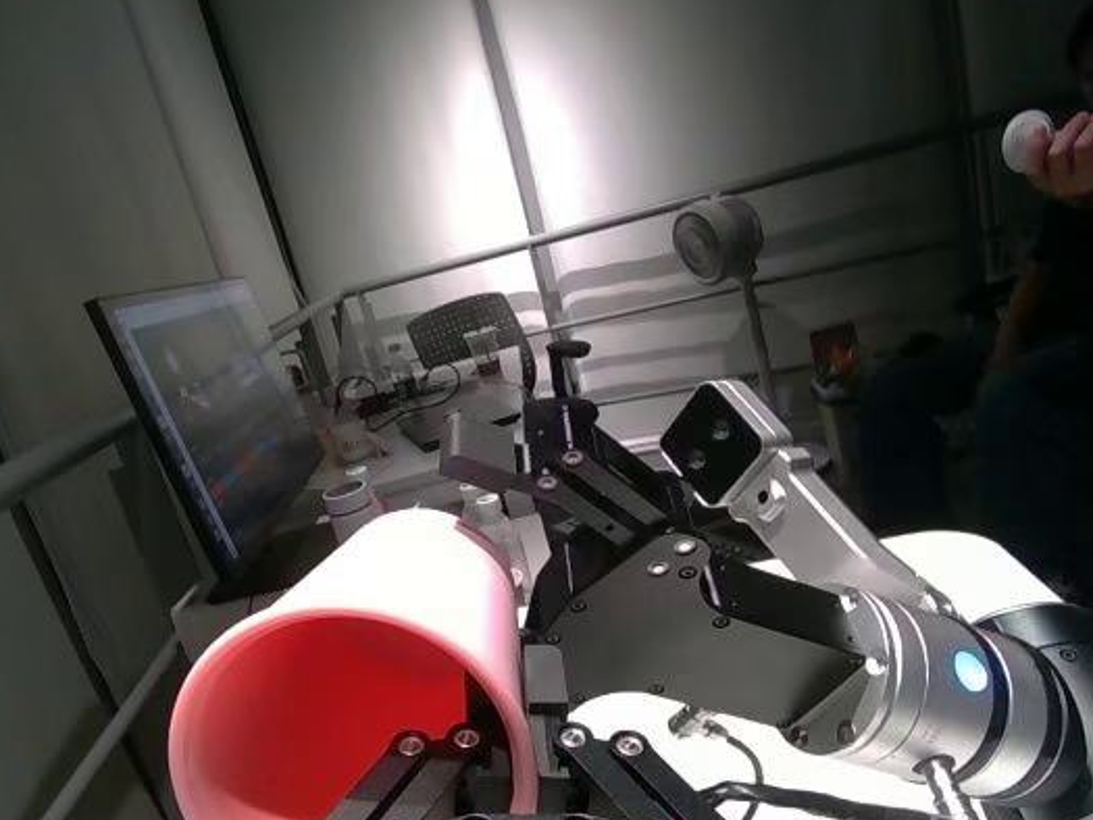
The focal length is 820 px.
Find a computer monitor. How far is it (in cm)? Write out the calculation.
Pixel: (192, 352)
Endpoints: (164, 291), (275, 522)
Size in the image = sqrt((275 - 164)^2 + (522 - 291)^2) = 256 px
Real size ≈ 35.2 cm
Depth = focal length * real size / size in the image = 820 * 35.2 / 256 = 112.8 cm
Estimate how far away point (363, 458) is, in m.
1.781
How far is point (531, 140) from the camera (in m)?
2.993
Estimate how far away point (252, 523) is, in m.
1.089
